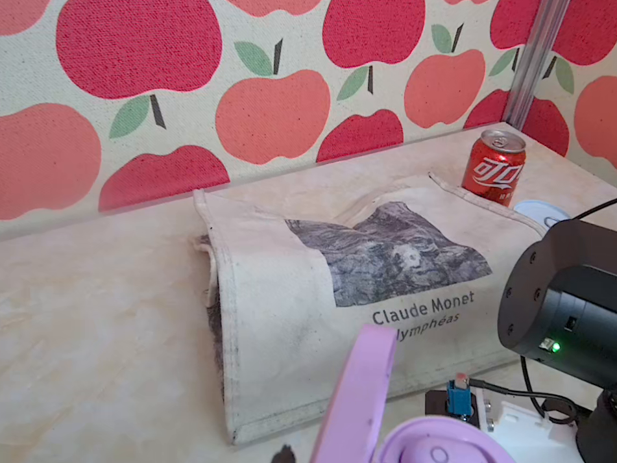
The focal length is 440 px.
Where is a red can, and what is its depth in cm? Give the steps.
Location: (496, 161)
Opposite edges: (470, 155), (519, 173)
Size in pixels = √((519 - 470)² + (173 - 155)²) = 52 px
True size ≈ 6.1 cm
Depth = focal length × true size / size in pixels = 440 × 6.1 / 52 = 51.6 cm
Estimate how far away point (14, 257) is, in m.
0.491
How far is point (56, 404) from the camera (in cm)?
36.7
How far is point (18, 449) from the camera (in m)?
0.338
